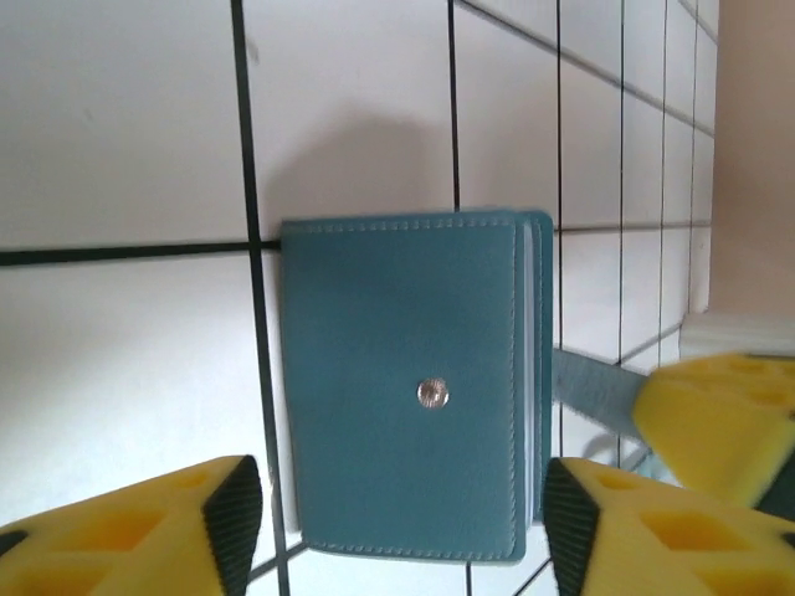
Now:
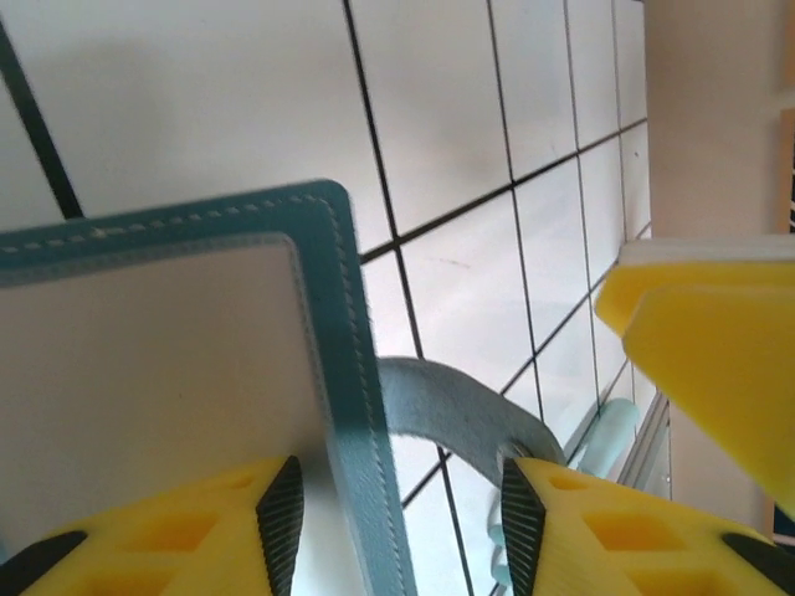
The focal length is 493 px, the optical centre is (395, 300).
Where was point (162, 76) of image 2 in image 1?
[493, 104]
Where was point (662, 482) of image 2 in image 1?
hidden
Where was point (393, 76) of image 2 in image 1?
[573, 137]
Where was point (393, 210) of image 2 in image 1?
[562, 213]
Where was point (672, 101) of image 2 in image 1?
[733, 216]
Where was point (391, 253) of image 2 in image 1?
[558, 238]
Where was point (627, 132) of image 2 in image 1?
[696, 228]
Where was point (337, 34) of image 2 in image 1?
[554, 106]
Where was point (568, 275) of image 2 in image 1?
[647, 314]
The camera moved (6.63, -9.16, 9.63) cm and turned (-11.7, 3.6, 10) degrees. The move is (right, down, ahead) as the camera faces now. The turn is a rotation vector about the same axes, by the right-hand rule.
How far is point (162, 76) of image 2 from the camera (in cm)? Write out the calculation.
Match in image 1: (493, 104)
Lens distortion: small
Corrected for the turn = (493, 104) rotated by (11.7, -3.6, -10) degrees = (422, -35)
Parallax in x = 422 − 162 = 260 px
Pixels from centre = 422 − 395 = 27 px
Depth = (focal length × move right − pixels from centre × move ahead) / parallax = (493 × 6.63 − 27 × 9.63) / 260 = (3268.59 − 260.01) / 260 = 3008.58 / 260 = 11.6 cm
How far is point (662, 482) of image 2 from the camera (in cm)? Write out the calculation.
Match in image 1: hidden, so can't triangulate
Depth ≈ 60.9 cm
